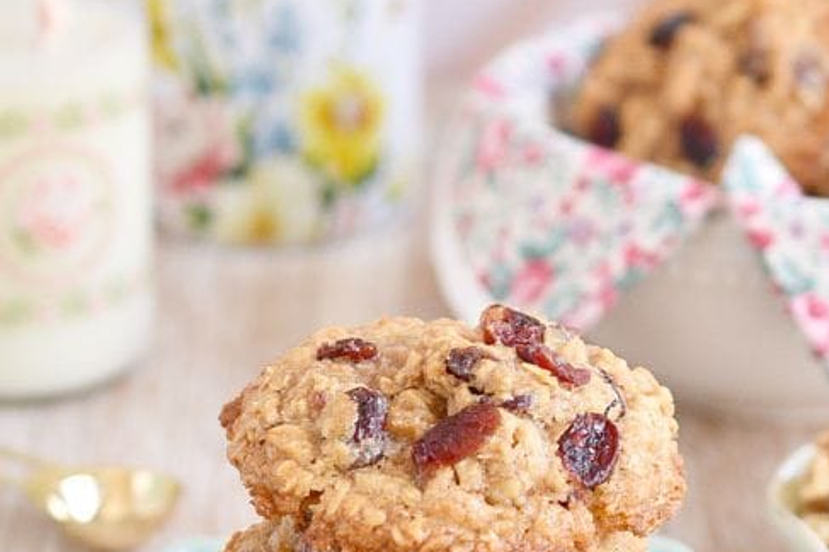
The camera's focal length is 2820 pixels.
Please, the length of the dried cranberry at 528,343? (Unit: cm) Answer in JSON.
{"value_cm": 2.2}
What's the camera's distance to the dried cranberry at 528,343? (Unit: cm) Answer in JSON.
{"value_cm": 48.8}
